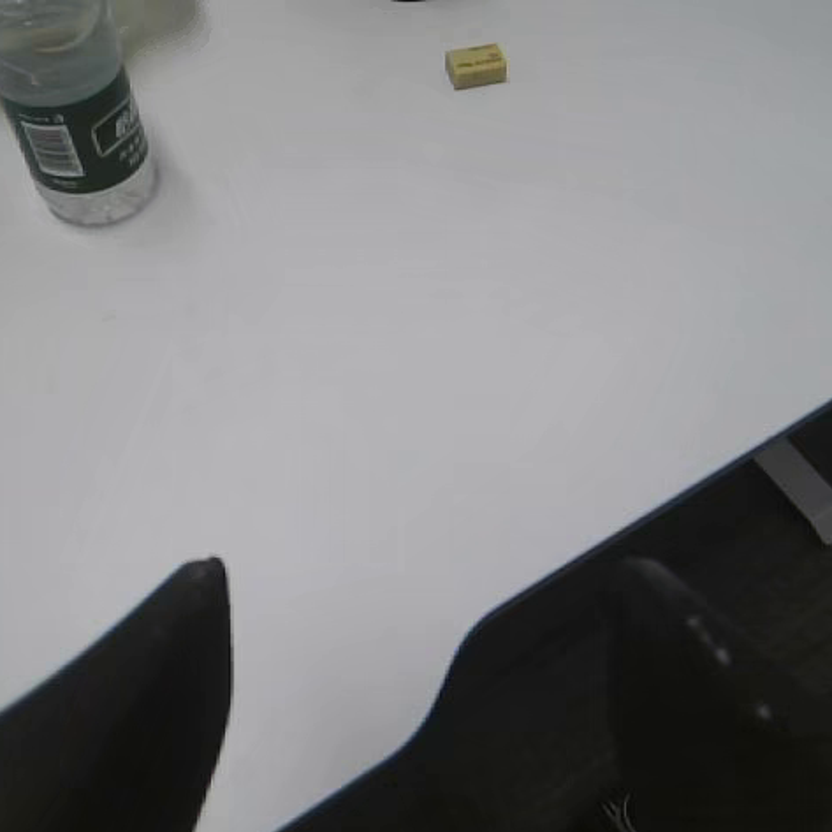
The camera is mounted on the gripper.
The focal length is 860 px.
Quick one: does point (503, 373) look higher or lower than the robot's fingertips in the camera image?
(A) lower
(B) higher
B
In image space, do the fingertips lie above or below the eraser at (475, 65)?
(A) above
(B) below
B
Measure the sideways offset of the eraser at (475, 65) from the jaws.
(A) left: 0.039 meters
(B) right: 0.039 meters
B
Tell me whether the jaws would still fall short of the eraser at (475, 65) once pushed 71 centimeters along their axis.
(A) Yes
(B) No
B
